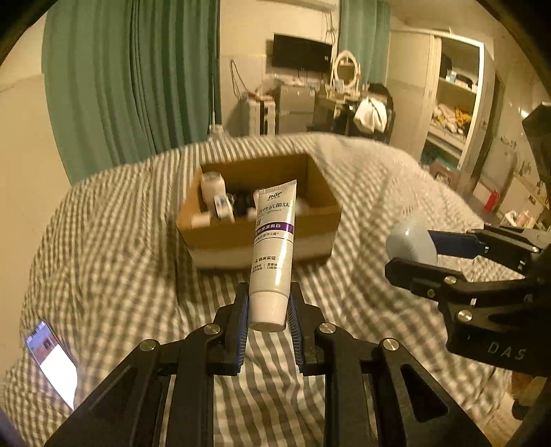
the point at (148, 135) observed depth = 161.8 centimeters
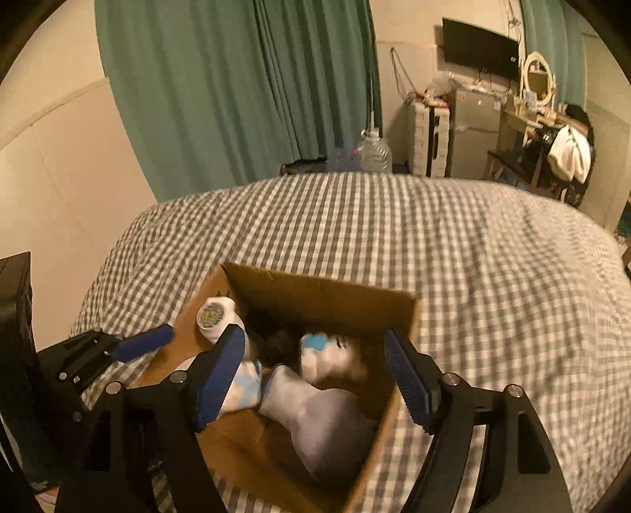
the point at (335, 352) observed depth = 22.6 centimeters
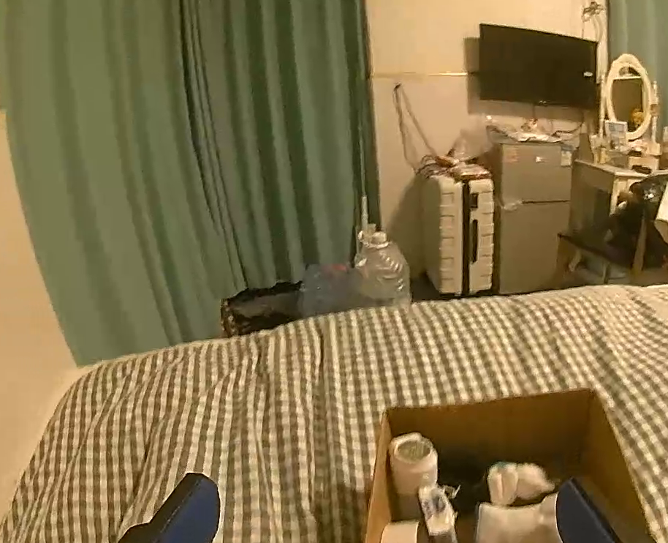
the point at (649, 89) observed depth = 194.3 centimeters
